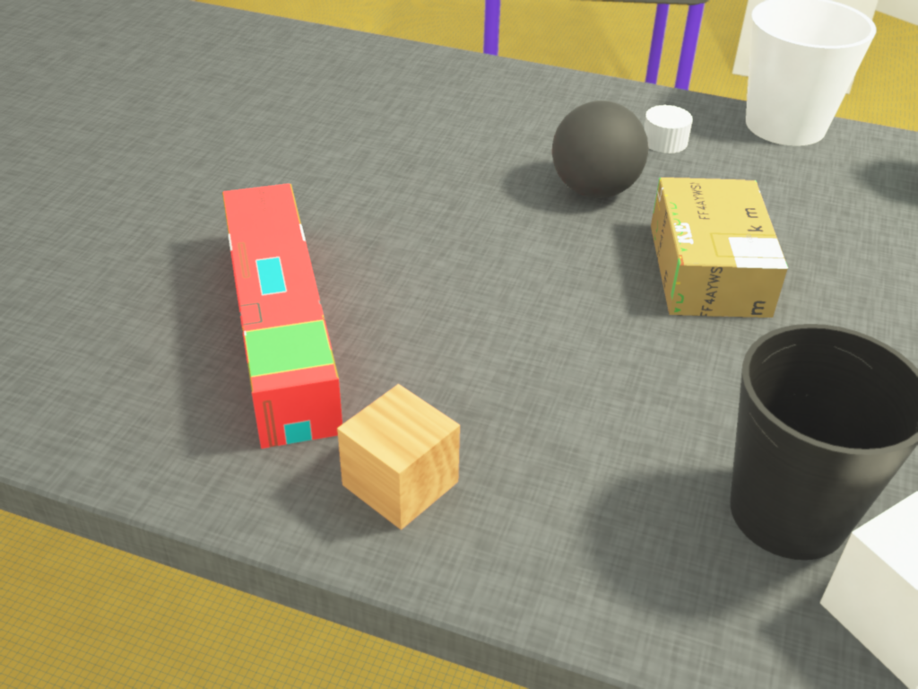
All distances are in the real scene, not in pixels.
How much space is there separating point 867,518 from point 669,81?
2198mm

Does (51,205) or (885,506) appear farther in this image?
(51,205)

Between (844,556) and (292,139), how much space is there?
50.6 centimetres

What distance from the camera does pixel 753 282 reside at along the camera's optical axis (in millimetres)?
594

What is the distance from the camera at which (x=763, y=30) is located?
0.721 meters

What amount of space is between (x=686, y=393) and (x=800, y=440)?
0.483 feet

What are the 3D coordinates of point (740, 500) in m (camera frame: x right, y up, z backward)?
(0.136, -0.075, -0.479)

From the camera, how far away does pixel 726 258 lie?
59.1 centimetres

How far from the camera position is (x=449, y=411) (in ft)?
1.798

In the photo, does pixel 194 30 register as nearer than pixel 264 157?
No

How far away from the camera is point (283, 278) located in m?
0.564

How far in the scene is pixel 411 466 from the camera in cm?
46.5

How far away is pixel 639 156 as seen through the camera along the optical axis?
2.204 ft

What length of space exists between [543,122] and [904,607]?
484 millimetres

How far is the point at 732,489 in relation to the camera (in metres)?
0.490

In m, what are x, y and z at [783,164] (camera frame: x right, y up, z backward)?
(0.244, 0.135, -0.747)

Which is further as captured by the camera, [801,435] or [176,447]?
[176,447]
